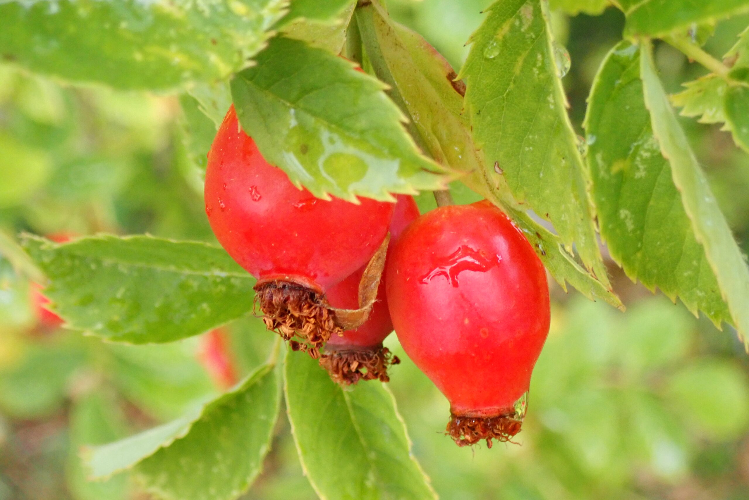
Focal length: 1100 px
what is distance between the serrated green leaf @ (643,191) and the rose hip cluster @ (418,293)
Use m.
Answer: 0.022 metres.
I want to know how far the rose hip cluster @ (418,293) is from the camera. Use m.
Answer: 0.095 metres.
